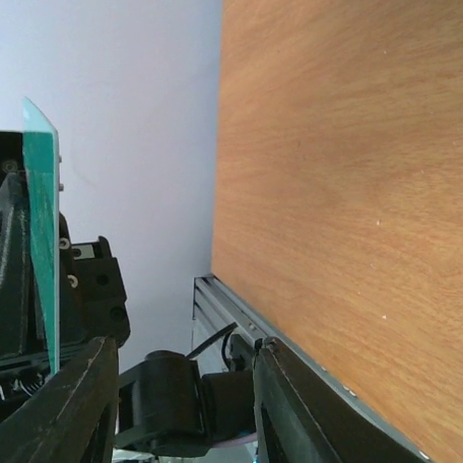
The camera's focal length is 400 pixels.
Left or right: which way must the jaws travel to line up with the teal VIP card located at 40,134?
left
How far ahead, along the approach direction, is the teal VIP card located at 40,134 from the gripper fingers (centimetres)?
4.2cm
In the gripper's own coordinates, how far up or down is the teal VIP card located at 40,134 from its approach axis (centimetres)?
4.4cm up
